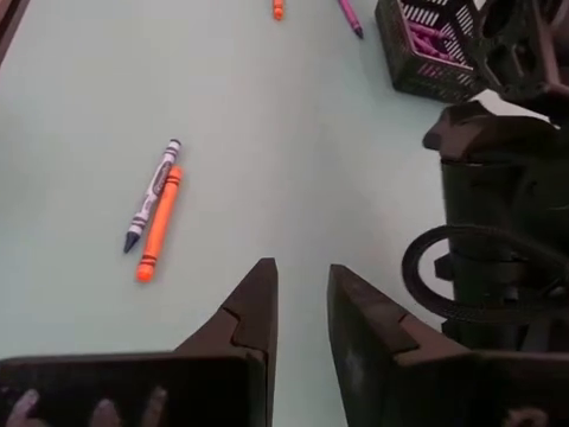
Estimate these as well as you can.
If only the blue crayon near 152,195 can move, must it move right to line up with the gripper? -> Yes
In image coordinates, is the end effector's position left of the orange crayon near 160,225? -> No
